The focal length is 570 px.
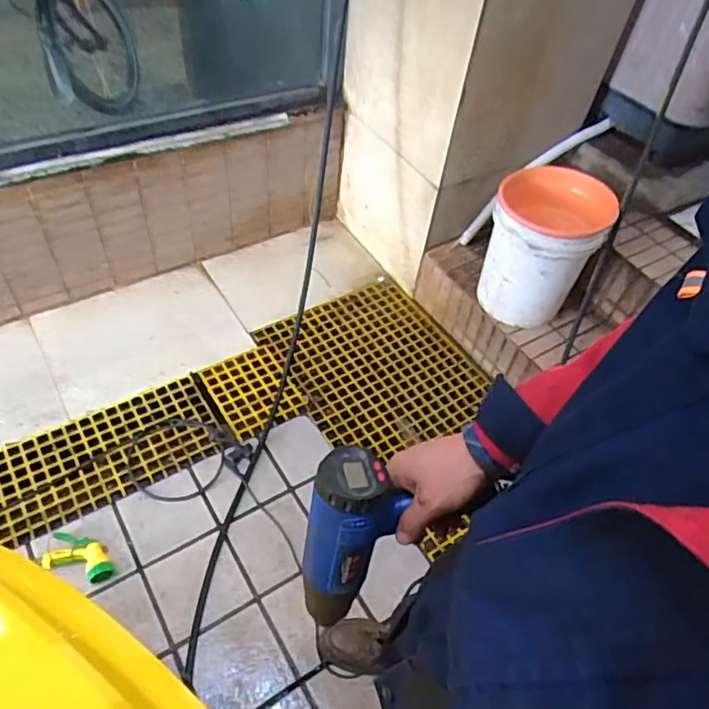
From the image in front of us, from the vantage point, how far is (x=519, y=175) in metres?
1.57

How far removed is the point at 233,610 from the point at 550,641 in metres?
1.26

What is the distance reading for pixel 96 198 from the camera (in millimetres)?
1809

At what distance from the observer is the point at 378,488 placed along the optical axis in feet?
1.70

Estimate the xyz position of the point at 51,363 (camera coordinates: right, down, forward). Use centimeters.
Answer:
(-97.6, 3.0, 184.3)

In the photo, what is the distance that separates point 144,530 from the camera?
1.49 meters

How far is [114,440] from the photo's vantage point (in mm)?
1660

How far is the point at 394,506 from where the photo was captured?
1.902 ft

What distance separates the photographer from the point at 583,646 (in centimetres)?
25.4

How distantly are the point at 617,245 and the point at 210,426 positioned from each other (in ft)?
4.33

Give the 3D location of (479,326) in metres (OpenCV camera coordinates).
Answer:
(0.398, -0.090, 1.816)

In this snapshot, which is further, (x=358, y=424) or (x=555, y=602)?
(x=358, y=424)

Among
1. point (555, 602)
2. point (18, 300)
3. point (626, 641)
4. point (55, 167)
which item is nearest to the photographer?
point (626, 641)

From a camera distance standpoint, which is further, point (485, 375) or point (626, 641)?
point (485, 375)

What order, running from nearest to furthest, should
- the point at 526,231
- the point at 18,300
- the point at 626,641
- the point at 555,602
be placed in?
the point at 626,641 < the point at 555,602 < the point at 526,231 < the point at 18,300

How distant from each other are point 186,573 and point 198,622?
121mm

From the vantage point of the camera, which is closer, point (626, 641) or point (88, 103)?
point (626, 641)

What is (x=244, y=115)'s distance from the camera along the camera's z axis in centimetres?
181.2

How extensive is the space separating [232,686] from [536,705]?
3.964ft

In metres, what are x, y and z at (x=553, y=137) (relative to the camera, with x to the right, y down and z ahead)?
(0.630, -0.687, 1.810)

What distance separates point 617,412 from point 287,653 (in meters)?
1.28

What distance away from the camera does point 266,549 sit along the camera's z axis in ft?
4.82

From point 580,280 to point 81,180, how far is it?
5.048 feet
